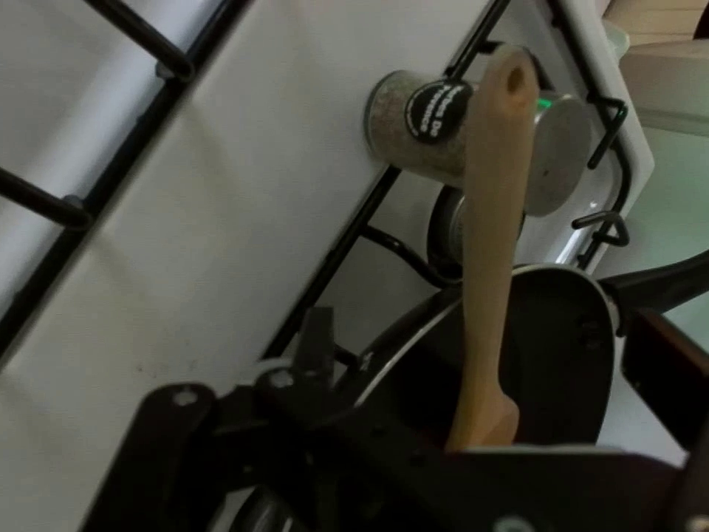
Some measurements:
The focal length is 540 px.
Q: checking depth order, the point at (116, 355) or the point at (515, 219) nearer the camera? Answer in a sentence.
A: Of the point at (116, 355) and the point at (515, 219), the one in front from the camera's view is the point at (515, 219).
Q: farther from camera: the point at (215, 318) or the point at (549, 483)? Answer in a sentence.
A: Of the point at (215, 318) and the point at (549, 483), the one farther from the camera is the point at (215, 318).
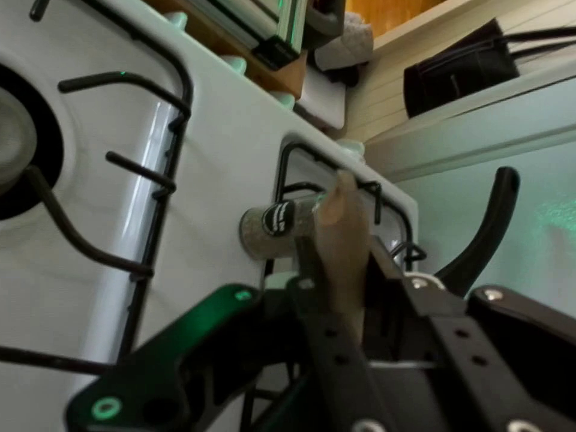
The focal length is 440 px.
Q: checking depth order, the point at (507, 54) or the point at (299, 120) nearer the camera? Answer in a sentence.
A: Of the point at (507, 54) and the point at (299, 120), the one in front from the camera's view is the point at (299, 120).
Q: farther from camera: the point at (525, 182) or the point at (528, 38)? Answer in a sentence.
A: Of the point at (525, 182) and the point at (528, 38), the one farther from the camera is the point at (528, 38).
